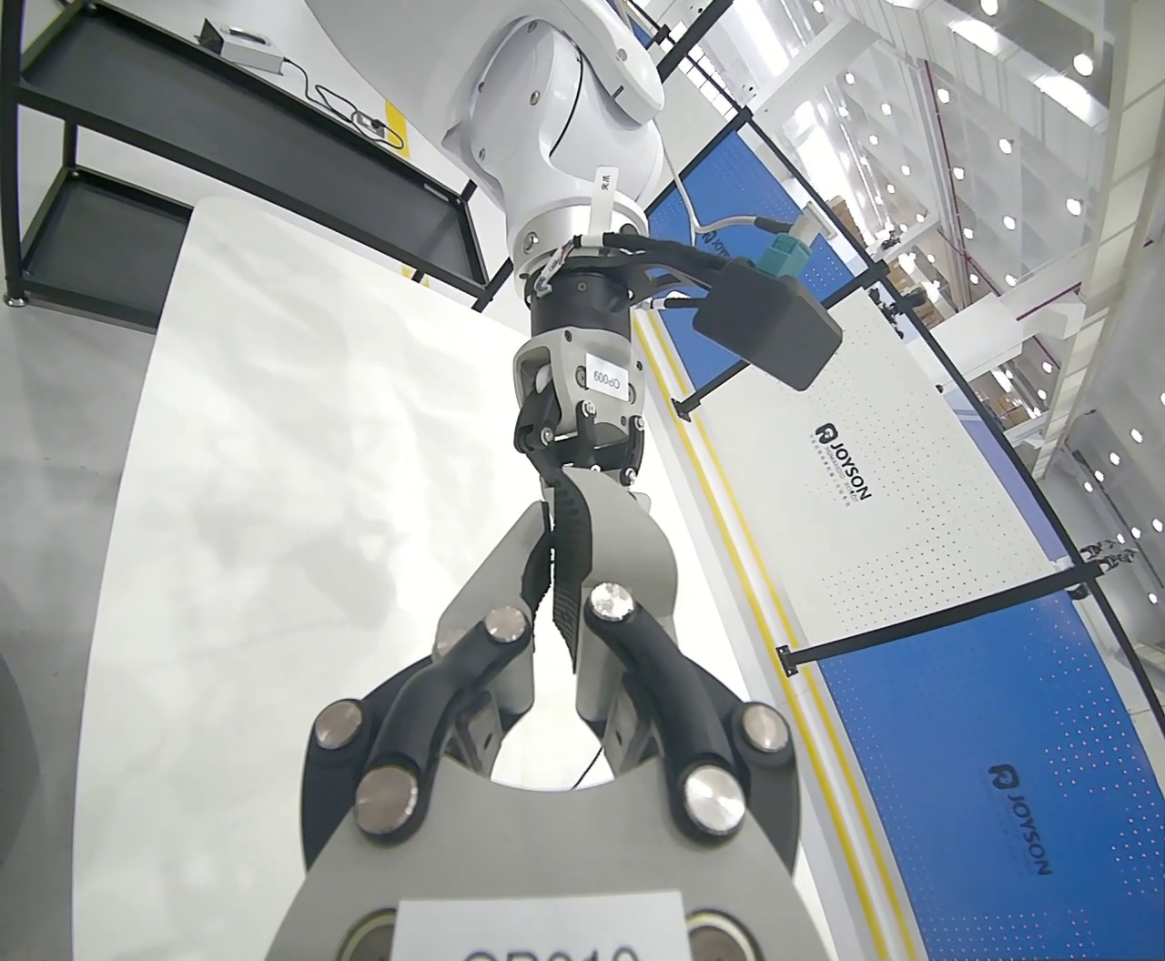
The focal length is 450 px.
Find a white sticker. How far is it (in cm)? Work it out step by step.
Pixel: (604, 925)
Edge pixels: (395, 926), (685, 926)
Size in the image = 685 - 395 = 290 px
True size ~ 3.2 cm
Distance = focal length * true size / size in the image = 450 * 3.2 / 290 = 5.0 cm
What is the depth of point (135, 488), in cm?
23.3
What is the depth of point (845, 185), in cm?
459.8
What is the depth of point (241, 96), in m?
0.692
